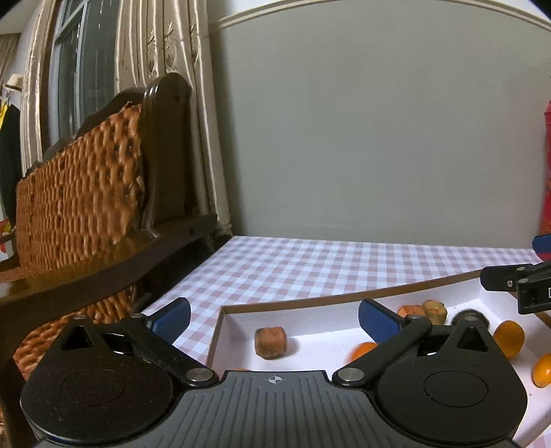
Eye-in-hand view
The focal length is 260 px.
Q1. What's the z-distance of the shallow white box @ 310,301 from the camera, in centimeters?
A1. roughly 24.8cm

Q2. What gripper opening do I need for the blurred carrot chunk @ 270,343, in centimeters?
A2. roughly 3.2cm

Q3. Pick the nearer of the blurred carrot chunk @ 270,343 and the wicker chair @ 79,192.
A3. the blurred carrot chunk

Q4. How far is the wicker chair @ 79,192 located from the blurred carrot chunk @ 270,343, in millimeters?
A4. roughly 662mm

